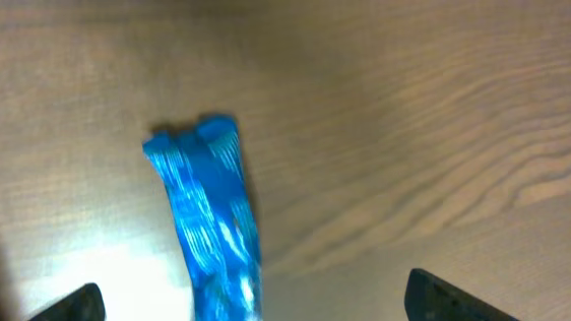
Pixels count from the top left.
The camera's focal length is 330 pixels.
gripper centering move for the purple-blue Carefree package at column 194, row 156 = Left: 3cm / up: 0cm.
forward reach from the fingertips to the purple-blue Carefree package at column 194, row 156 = 12cm.
